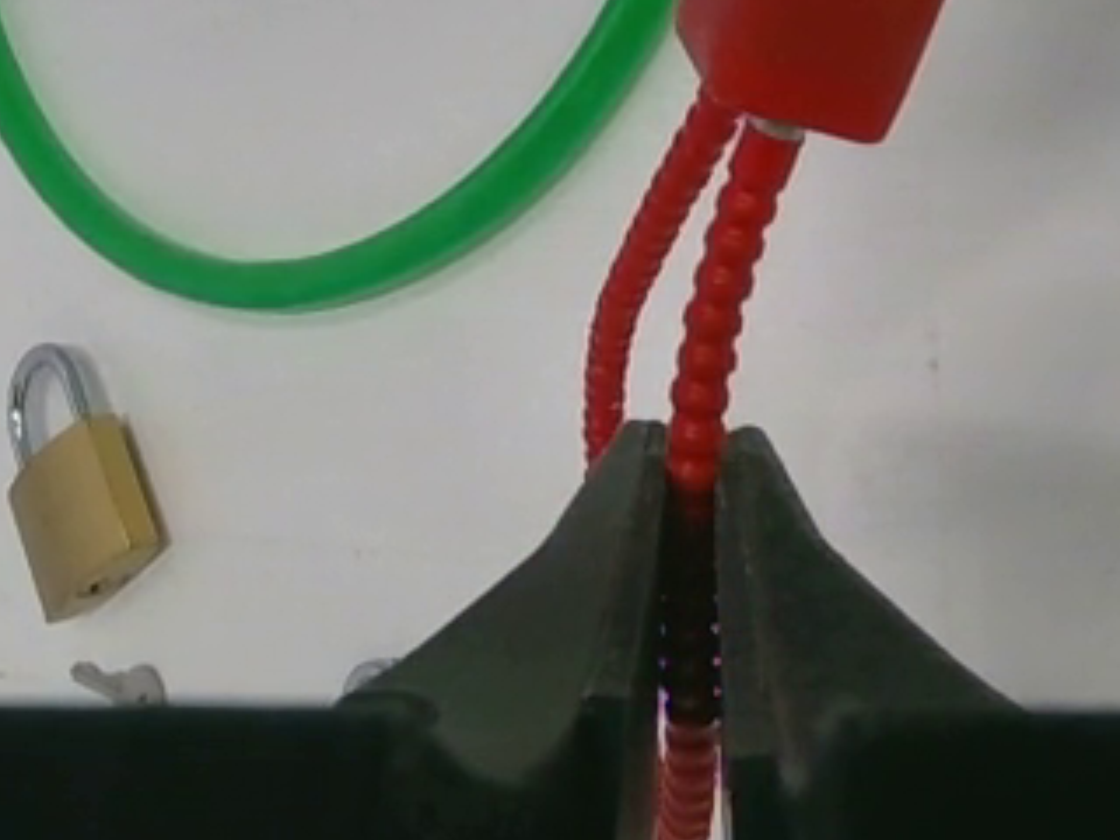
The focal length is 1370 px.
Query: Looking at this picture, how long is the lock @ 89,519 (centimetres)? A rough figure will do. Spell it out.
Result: seven centimetres
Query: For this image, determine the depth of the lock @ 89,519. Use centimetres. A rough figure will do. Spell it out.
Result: thirty-six centimetres
